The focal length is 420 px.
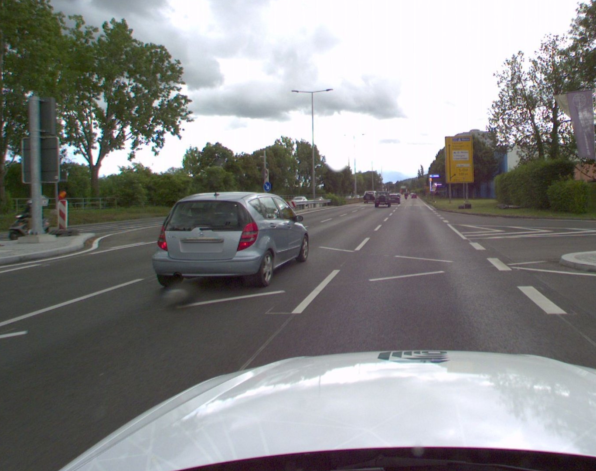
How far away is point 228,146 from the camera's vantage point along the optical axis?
78317 mm

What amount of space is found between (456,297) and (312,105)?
37355 mm

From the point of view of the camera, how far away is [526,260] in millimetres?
8704

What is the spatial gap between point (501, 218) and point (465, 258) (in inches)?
577

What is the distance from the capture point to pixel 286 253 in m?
8.39

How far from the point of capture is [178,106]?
165ft

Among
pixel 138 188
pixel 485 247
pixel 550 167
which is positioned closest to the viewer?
pixel 485 247

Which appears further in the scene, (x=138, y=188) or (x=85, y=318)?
(x=138, y=188)

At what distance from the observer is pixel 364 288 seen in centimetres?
716

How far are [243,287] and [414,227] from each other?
12.7 metres

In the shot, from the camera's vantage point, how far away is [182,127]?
52.9 m

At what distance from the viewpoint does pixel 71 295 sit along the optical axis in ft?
26.4

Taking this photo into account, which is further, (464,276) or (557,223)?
(557,223)

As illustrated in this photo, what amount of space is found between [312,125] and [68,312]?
3660 centimetres

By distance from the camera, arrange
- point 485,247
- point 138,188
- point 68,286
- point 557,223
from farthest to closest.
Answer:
1. point 138,188
2. point 557,223
3. point 485,247
4. point 68,286

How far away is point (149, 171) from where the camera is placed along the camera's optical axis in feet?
225

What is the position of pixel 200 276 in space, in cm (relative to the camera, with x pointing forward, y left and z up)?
(632, 121, -52)

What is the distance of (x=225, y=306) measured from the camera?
6542mm

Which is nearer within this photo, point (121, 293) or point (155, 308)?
point (155, 308)

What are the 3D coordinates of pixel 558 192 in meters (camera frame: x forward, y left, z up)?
(22.12, -15.34, 2.37)

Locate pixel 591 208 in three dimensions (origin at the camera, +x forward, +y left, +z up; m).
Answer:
(19.54, -15.58, 1.23)

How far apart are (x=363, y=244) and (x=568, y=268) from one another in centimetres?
615

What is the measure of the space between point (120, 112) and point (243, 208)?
47637 mm
